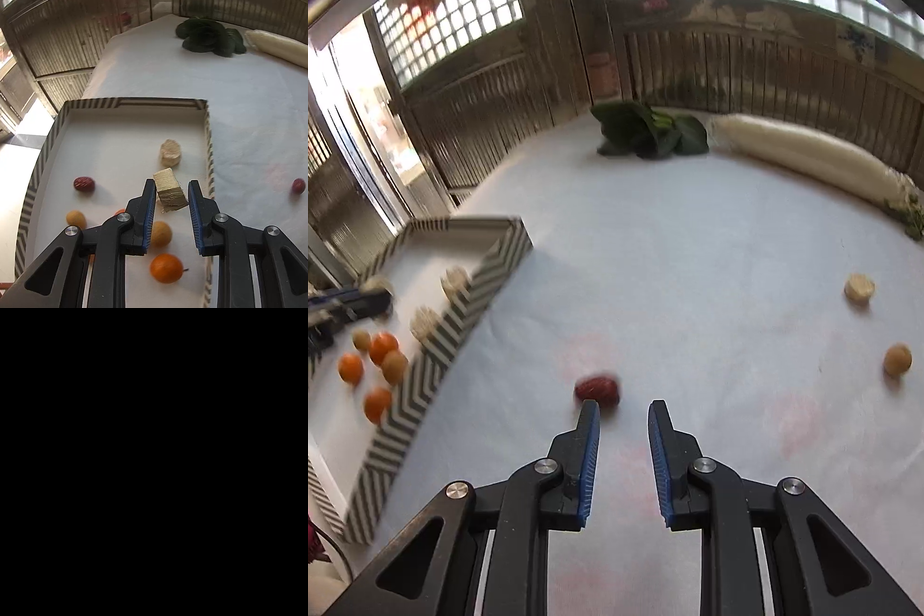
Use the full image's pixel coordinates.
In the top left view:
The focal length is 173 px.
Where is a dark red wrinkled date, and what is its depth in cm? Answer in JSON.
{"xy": [84, 183], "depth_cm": 18.7}
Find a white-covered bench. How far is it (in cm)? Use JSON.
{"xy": [257, 130], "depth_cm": 24.4}
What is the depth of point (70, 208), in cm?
18.3
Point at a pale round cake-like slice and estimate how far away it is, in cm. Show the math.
Location: (171, 152)
Edges: (159, 153), (181, 153)
Apparent span = 181 - 159 = 22 px
Real span: about 2.6 cm
Depth = focal length * real span / apparent span = 173 * 2.6 / 22 = 20.4 cm
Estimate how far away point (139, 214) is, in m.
0.083
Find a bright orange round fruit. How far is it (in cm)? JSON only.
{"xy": [166, 268], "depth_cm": 12.9}
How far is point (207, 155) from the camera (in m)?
0.204
